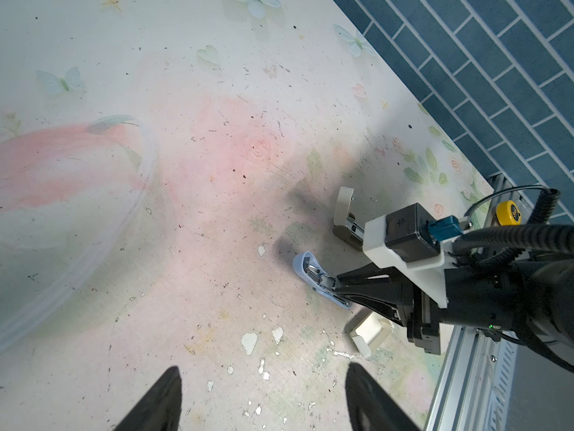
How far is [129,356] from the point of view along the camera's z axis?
20.1 cm

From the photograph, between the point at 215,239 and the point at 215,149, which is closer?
the point at 215,239

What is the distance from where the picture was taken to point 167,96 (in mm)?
316

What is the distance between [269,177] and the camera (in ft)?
1.127

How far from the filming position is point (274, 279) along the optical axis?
29.3 cm

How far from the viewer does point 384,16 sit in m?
0.623

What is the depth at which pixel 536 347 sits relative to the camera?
18.3 centimetres

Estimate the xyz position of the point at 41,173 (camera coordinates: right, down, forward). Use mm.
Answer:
(-245, -40, 221)

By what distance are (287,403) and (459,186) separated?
0.536 meters

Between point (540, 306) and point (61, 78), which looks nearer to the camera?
point (540, 306)

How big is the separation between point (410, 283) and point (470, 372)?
284 millimetres

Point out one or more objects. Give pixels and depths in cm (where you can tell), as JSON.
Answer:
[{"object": "clear round lid", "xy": [64, 277]}, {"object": "mat", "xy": [263, 369], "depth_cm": 25.1}, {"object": "metal channel", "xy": [343, 203], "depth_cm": 31.3}]

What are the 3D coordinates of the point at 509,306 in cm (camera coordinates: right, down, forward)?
(17.4, 6.8, 20.5)

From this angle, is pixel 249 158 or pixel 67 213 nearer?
pixel 67 213

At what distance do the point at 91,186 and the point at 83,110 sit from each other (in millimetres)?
91

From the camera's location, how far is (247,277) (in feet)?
0.913

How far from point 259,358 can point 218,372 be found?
46mm

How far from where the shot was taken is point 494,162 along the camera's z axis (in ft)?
2.170
